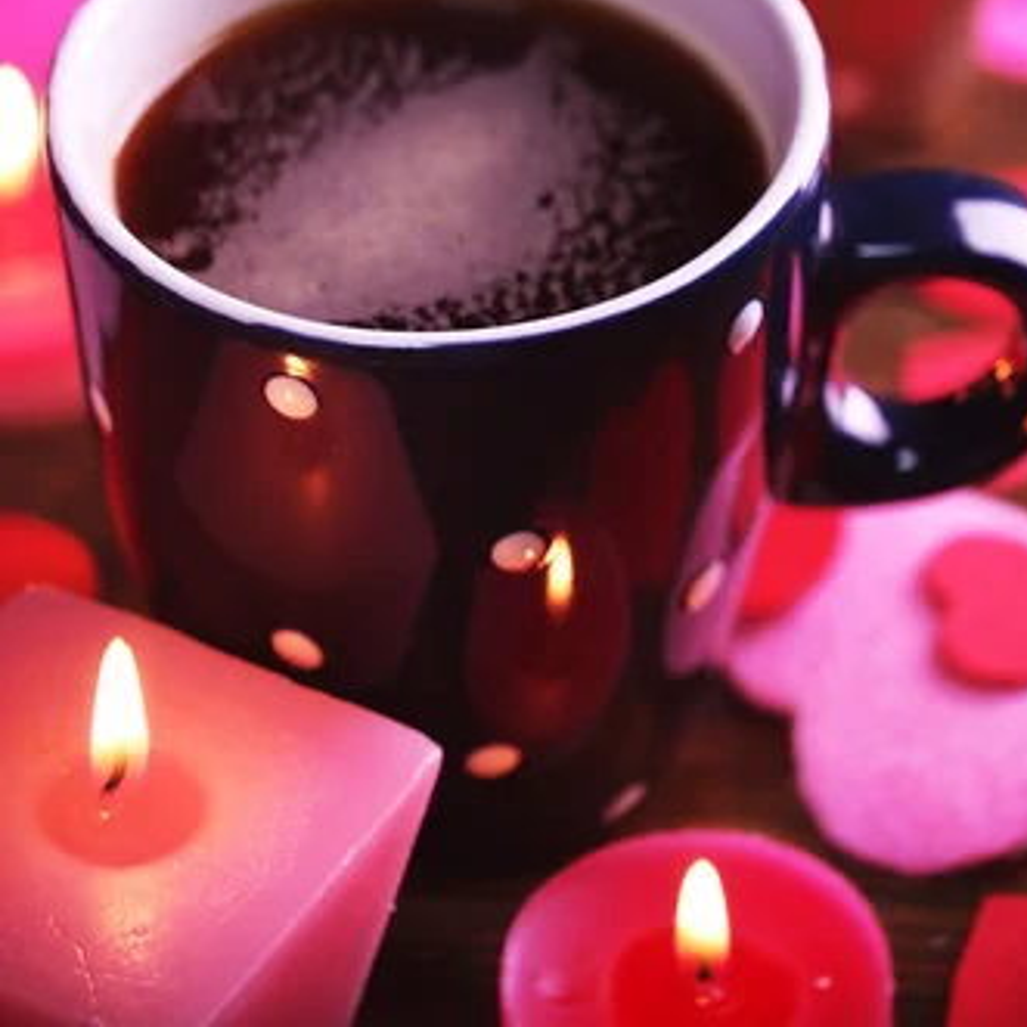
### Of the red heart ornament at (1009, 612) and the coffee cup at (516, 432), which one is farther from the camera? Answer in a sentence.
I'd go with the red heart ornament.

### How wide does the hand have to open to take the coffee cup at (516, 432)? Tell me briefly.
8.7cm

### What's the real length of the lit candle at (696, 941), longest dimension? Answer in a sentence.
My estimate is 4.0cm.

